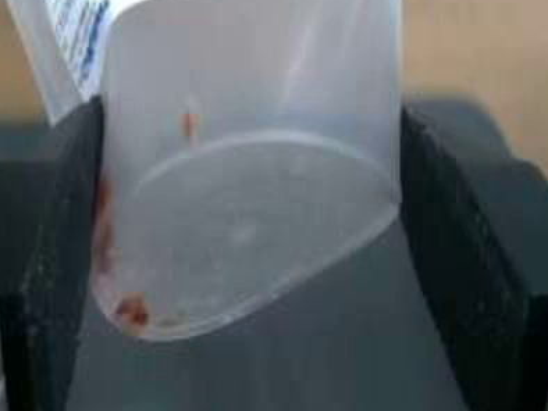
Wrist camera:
Query: the depth at the surface at (412,142), in inches?
Result: 5.2 inches
Query: the depth at the surface at (163,74), in inches?
Result: 5.3 inches
Query: the depth at the surface at (312,220), in inches?
Result: 5.4 inches
Query: the depth at the surface at (185,22), in inches?
Result: 5.2 inches
Query: the depth at the surface at (498,102), in inches?
Result: 11.0 inches
Query: the depth at the surface at (404,182), in inches?
Result: 5.5 inches
